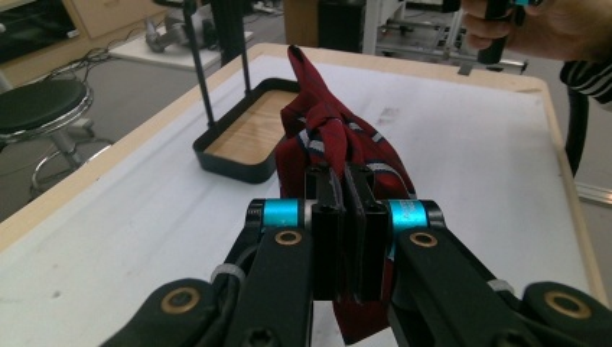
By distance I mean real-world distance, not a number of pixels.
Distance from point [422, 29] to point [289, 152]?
2621 millimeters
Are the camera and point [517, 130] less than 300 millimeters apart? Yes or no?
No
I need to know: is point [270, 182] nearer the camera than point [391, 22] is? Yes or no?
Yes
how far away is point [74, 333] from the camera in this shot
244 millimeters
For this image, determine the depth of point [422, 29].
2371 millimeters
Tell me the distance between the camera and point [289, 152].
156 millimeters
